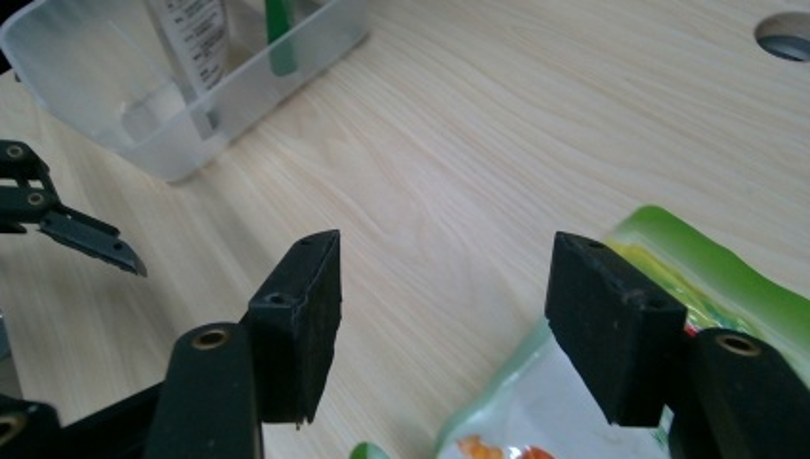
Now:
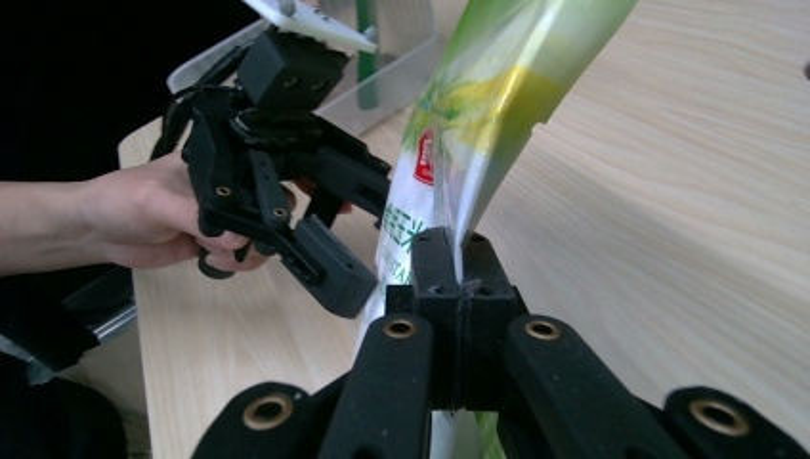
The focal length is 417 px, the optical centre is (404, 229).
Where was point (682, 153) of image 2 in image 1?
[642, 132]
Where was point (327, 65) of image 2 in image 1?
moved
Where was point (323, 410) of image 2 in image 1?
on the gripper
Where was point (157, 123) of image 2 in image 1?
[1, 81]
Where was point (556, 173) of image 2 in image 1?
[511, 155]
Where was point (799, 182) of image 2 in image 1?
[755, 167]
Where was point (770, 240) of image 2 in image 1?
[731, 234]
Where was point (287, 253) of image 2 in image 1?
moved
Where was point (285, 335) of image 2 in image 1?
hidden
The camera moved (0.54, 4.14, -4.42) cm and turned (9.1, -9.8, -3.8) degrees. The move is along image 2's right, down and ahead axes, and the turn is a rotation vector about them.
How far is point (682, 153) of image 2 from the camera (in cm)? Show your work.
Same point in image 1: (642, 132)
Lens distortion: small
Corrected for the turn = (642, 132) rotated by (-9.1, 9.8, 3.8) degrees = (745, 212)
Disparity in x = 745 − 682 = 63 px
Pixels from centre = 745 − 404 = 341 px
Depth = (focal length × move right − pixels from centre × move ahead) ÷ disparity = (417 × 0.54 − 341 × (-4.42)) ÷ 63 = (225.18 − (-1507.22)) ÷ 63 = 1732.4 ÷ 63 = 27.5 cm
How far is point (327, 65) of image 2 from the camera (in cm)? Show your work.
Same point in image 1: it moved, so can't triangulate
Depth ≈ 20.6 cm
